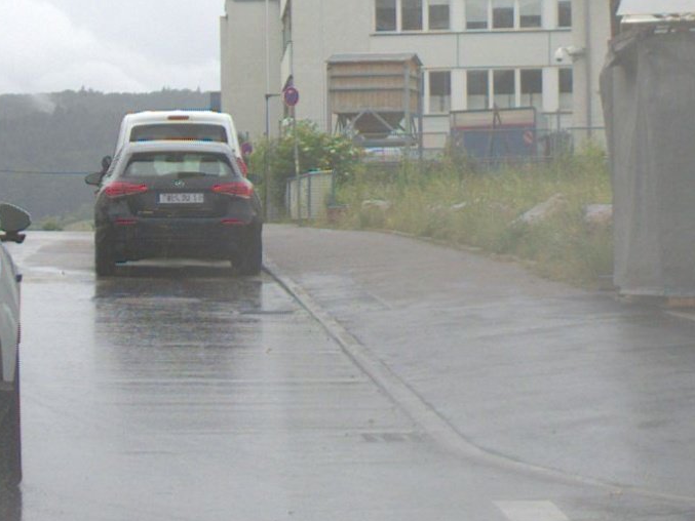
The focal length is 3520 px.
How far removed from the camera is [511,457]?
16177mm

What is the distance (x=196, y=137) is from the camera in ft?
122

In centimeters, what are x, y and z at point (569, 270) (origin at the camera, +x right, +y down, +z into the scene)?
(195, 9, 3112)

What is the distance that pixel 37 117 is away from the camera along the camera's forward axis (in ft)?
46.4

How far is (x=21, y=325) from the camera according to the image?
14.4m

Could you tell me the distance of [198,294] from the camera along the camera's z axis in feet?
121

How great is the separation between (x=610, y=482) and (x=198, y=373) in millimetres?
21989

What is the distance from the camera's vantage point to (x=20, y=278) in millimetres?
14388

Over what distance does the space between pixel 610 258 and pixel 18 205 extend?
1686 cm

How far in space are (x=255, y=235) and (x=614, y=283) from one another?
28.8 ft

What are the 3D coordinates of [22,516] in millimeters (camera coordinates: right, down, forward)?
(-1318, 1032, 14244)

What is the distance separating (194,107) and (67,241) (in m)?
29.3

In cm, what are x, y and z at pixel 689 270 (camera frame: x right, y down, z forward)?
(248, 7, 2572)

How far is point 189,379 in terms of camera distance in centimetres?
3698

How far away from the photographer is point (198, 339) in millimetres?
37025

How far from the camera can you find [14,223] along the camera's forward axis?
1632 cm

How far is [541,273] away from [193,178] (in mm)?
6475

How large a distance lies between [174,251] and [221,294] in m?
3.32
